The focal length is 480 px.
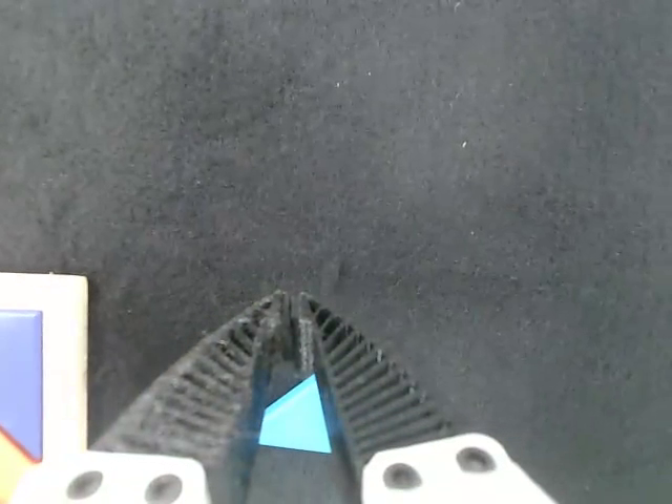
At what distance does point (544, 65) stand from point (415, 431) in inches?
5.58

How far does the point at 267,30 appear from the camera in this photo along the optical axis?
16.2cm

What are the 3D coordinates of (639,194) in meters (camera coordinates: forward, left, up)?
(0.173, -0.112, 0.018)

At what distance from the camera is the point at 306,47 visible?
163 millimetres

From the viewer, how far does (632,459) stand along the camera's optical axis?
0.176m

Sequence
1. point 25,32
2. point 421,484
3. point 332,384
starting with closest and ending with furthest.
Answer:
point 421,484 → point 332,384 → point 25,32

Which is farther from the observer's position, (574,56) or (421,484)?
(574,56)

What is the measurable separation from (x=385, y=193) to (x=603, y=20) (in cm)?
10.0

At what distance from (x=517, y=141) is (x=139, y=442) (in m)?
0.149

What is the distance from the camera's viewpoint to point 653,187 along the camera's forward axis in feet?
0.568

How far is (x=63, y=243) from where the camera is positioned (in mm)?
159

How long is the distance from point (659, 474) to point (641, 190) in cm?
10.6

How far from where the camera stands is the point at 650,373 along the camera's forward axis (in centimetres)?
17.5

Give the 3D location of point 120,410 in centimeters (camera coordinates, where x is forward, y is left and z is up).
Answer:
(16.2, 7.1, -5.6)

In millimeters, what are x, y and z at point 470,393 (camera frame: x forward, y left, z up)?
(171, -50, -53)

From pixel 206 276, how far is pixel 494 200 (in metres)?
0.104

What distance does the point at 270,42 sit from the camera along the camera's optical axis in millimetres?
162

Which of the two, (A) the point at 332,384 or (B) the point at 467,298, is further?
(B) the point at 467,298

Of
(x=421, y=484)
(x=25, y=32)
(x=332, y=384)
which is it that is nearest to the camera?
(x=421, y=484)

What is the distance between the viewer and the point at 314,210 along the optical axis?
0.539 feet

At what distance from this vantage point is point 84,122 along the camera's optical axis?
158 millimetres
